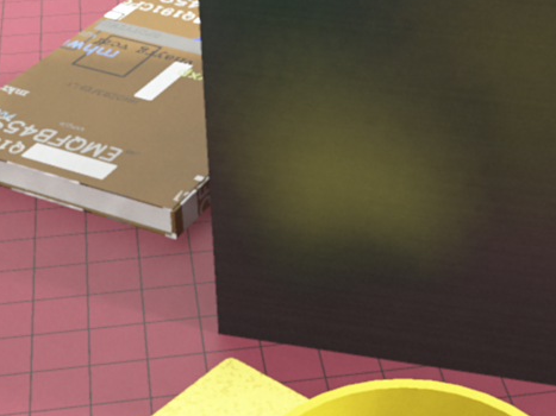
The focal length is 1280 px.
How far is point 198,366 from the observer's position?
48.7cm

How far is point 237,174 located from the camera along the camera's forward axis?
456 mm

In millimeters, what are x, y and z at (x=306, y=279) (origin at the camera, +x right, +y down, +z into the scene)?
(11, 27, 475)

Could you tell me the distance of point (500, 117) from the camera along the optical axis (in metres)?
0.415

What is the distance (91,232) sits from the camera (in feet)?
1.836

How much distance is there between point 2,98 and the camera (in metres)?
0.626

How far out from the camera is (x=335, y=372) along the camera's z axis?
0.482m

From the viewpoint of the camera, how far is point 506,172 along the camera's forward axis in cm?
42.6

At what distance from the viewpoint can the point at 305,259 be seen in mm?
470

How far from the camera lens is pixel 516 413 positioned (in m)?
0.342
